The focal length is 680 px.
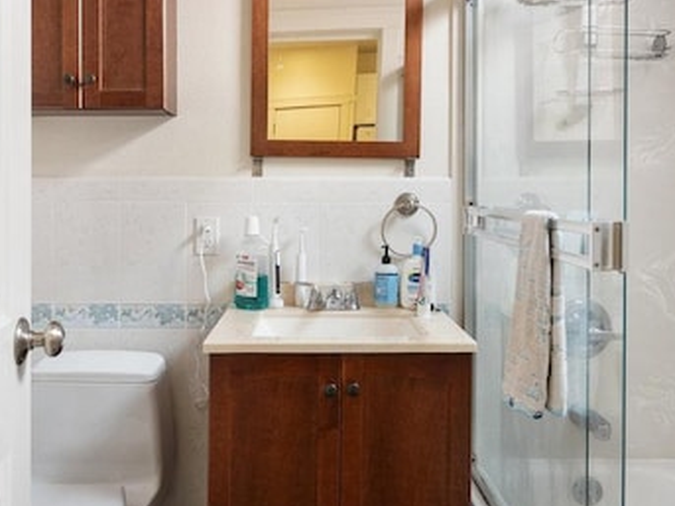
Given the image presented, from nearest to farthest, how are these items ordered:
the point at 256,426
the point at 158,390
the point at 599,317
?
the point at 599,317 < the point at 256,426 < the point at 158,390

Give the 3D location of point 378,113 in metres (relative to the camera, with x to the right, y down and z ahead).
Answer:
(0.12, -0.42, 2.04)

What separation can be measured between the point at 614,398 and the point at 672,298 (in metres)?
1.06

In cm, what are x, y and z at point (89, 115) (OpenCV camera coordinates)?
(-75, -41, 202)

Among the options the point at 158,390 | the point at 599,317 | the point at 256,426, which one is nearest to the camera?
the point at 599,317

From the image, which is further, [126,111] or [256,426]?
[126,111]

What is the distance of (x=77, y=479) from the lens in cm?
178

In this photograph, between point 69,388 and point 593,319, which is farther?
point 69,388

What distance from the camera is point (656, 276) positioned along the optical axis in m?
2.00

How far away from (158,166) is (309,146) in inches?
18.3

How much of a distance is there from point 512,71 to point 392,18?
559mm

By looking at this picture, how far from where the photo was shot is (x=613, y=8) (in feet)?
3.70

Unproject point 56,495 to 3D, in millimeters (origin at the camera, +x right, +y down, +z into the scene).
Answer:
(-701, 602, 1655)

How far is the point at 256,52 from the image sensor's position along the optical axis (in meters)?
2.03

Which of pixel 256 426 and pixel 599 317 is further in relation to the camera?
pixel 256 426

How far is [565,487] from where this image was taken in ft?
4.16

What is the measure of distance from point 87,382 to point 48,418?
138 millimetres

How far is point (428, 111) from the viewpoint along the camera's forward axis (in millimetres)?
2067

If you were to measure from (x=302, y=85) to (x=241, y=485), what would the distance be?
1150 mm

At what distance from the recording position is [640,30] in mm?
1956

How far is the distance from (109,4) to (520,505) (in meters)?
1.68

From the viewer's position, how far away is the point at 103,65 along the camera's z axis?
1888 mm

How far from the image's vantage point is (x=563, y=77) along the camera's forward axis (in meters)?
1.27
